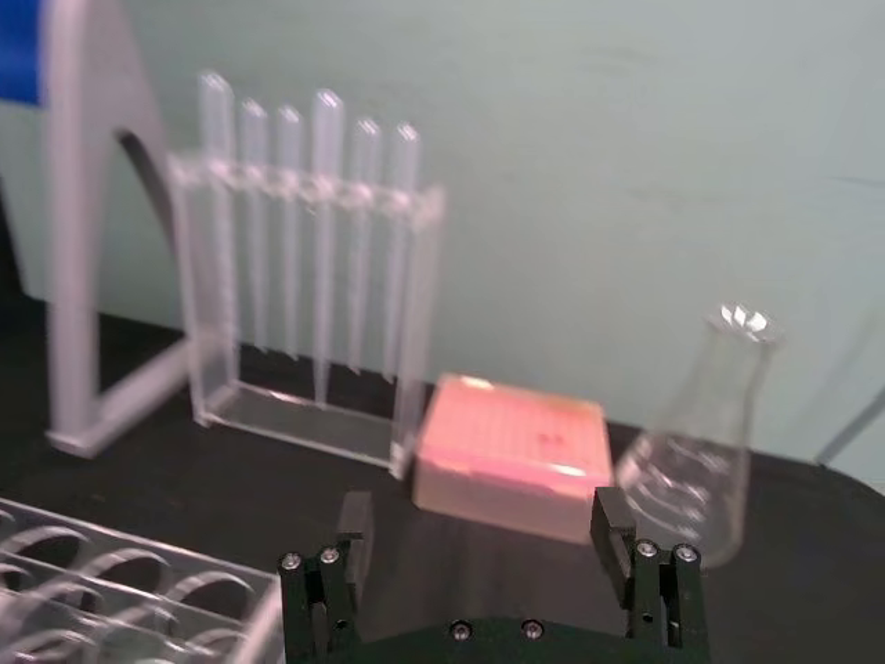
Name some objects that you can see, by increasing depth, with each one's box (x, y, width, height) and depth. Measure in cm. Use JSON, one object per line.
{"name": "clear plastic pipette", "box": [383, 124, 37, 256], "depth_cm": 29.0}
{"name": "clear plastic pipette", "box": [313, 90, 31, 317], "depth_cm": 29.1}
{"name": "clear plastic pipette", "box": [277, 107, 26, 251], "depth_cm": 30.1}
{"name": "white plastic stand", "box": [40, 0, 148, 458], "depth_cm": 30.4}
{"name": "clear plastic pipette", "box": [348, 118, 34, 253], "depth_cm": 30.5}
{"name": "clear plastic pipette", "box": [199, 72, 40, 308], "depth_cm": 30.5}
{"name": "clear plastic pipette", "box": [241, 100, 29, 251], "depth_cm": 30.6}
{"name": "glass Erlenmeyer flask", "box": [615, 304, 165, 263], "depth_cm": 31.5}
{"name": "pink pipette tip box", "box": [413, 375, 200, 169], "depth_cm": 32.5}
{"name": "clear pipette rack", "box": [170, 73, 274, 403], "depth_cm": 78.6}

